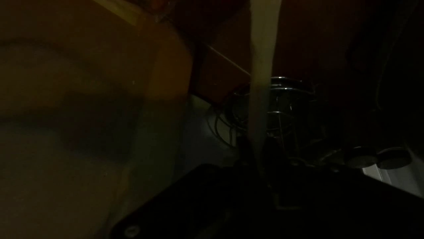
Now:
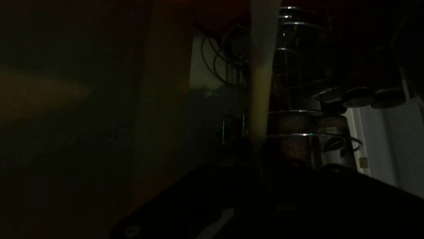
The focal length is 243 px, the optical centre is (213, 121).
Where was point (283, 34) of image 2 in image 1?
[276, 99]
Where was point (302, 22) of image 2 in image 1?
[291, 88]
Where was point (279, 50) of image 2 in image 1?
[274, 113]
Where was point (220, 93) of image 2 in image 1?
[226, 154]
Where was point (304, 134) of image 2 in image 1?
hidden
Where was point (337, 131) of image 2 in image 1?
hidden
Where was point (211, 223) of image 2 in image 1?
on the gripper
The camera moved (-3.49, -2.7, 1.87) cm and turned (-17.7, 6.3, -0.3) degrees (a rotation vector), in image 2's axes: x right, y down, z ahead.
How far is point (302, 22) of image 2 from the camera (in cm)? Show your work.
Match in image 1: (291, 88)
Lens distortion: small
Without the rotation = (291, 88) rotated by (17.7, -6.3, 0.3) degrees = (269, 8)
Shift in x = 269 - 302 = -33 px
Pixels from centre = 269 - 213 = 56 px
Depth = (focal length × move right - pixels from centre × move ahead) / shift = (243 × (-3.49) - 56 × 1.87) / (-33) = (-848.07 - 104.72) / (-33) = -952.79 / (-33) = 28.9 cm
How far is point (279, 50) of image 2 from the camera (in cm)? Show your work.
Match in image 1: (274, 113)
Lens distortion: small
Without the rotation = (274, 113) rotated by (17.7, -6.3, 0.3) degrees = (249, 36)
Shift in x = 249 - 279 = -30 px
Pixels from centre = 249 - 213 = 36 px
Depth = (focal length × move right - pixels from centre × move ahead) / shift = (243 × (-3.49) - 36 × 1.87) / (-30) = (-848.07 - 67.32) / (-30) = -915.39 / (-30) = 30.5 cm
